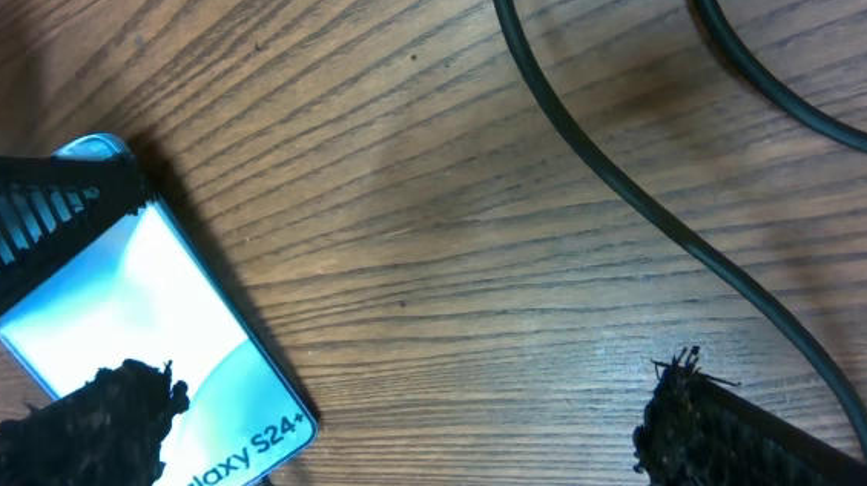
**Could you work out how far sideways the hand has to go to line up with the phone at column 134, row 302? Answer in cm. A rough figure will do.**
12 cm to the left

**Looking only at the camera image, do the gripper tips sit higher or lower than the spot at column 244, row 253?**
Lower

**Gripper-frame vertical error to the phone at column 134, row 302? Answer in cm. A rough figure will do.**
5 cm down

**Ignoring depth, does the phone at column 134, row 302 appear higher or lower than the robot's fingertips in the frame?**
Higher

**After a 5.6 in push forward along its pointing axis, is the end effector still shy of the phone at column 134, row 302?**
Nope

